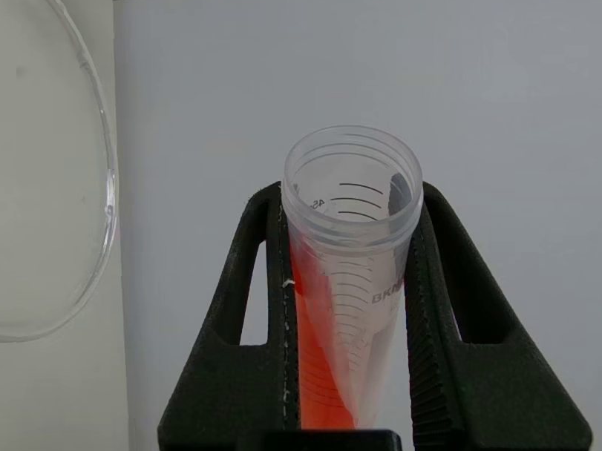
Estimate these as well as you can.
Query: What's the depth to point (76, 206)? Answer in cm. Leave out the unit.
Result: 30.6
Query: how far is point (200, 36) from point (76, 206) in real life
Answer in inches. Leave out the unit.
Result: 7.0
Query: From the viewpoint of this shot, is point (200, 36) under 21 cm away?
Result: no
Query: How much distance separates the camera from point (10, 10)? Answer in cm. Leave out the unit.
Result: 25.8
